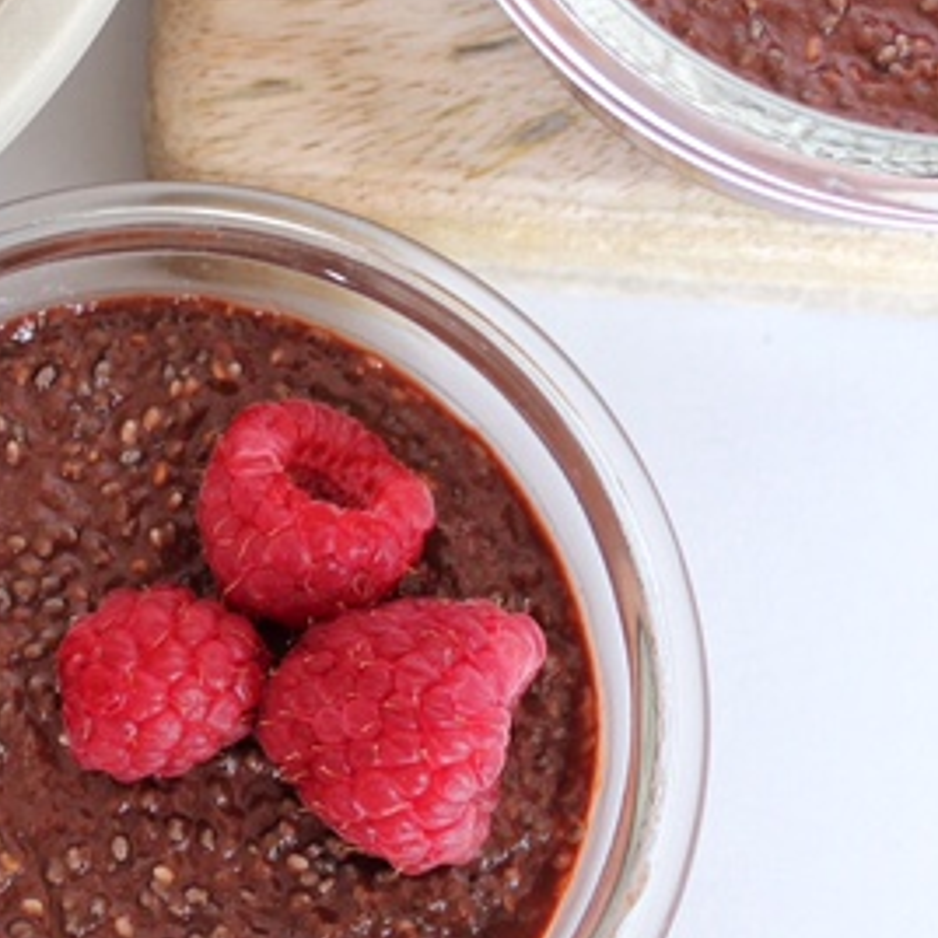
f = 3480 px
d(the spot at pixel (929, 512), the fresh raspberry at (404, 722)) (meters): 0.09
d(the spot at pixel (824, 516), the spot at pixel (701, 330)) (meters): 0.02
depth of the fresh raspberry at (404, 722) (meters): 0.30
sensor-to-spot at pixel (929, 512) distance (meters): 0.36
range to the spot at pixel (680, 208) (meters): 0.34
viewer distance to the spot at pixel (824, 516) (meters): 0.36
the spot at pixel (701, 330) depth (meters): 0.37
